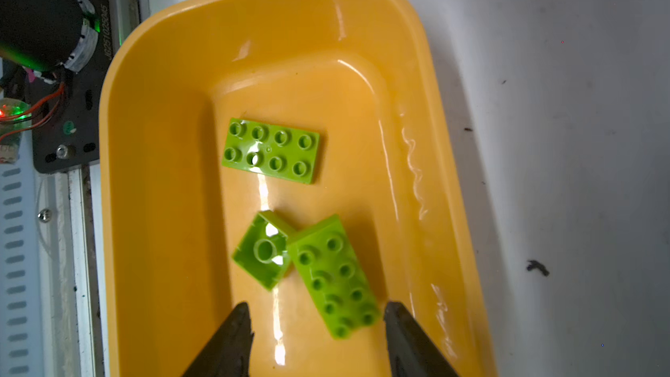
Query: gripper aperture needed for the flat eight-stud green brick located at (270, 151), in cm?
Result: 3.2 cm
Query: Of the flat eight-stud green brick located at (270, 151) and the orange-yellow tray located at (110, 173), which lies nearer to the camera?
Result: the orange-yellow tray
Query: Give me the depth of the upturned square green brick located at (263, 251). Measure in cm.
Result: 16.8 cm
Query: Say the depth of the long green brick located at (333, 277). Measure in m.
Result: 0.149 m
